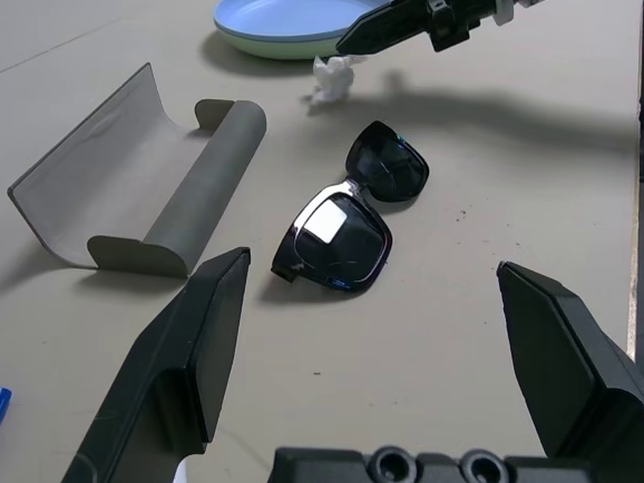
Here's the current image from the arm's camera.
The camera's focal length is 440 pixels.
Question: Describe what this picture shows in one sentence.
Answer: A black gripper is over a pale tabletop holding dark sunglasses, an open grey case, a crumpled white scrap and a blue and green dish, with another dark robot gripper reaching in from the top.

Question: Judging by depth only, is the point at (577, 217) nearer to the viewer than the point at (643, 297)?
Answer: Yes

Question: Which of the black sunglasses at (352, 215) and the point at (494, 119) is the camera farther from? Answer in a sentence.
Answer: The point at (494, 119), it's more distant.

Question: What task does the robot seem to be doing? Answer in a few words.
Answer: Picking up the sunglasses

Question: What's the camera depth reading for the point at (178, 312), in inches? Answer in a sentence.
Answer: It's roughly 3.6in from the lens.

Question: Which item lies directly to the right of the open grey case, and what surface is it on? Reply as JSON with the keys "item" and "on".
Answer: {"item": "sunglasses", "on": "table"}

Question: what depth is the point at (464, 357) at
In inches, please. Answer in a sentence.
Answer: It's 8.2in away.

